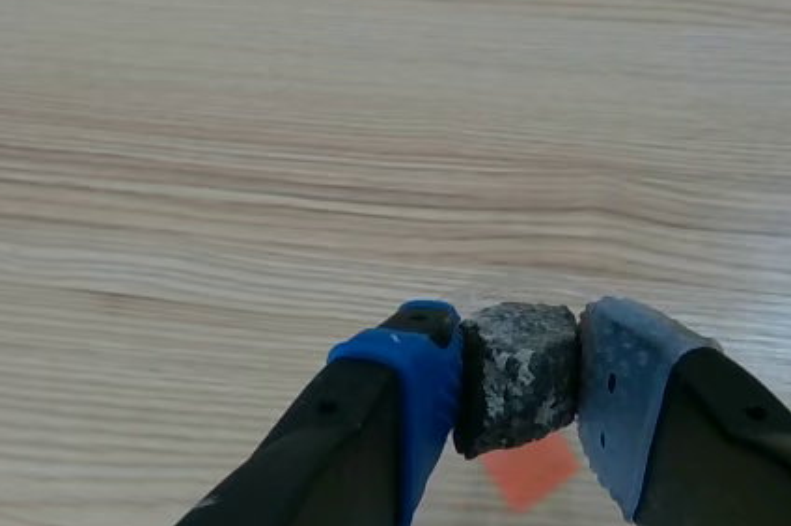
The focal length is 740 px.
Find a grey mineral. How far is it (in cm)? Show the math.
Position in the image: (519, 381)
Endpoints: (514, 447), (523, 302)
Size in the image = √((523 - 514)² + (447 - 302)²) = 145 px
Physical size ≈ 2.9 cm
Distance = focal length · physical size / size in the image = 740 · 2.9 / 145 = 14.8 cm
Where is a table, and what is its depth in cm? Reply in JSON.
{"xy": [224, 96], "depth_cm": 24.2}
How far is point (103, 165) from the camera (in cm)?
23.8
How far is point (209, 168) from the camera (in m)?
0.234
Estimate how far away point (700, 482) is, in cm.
10.6
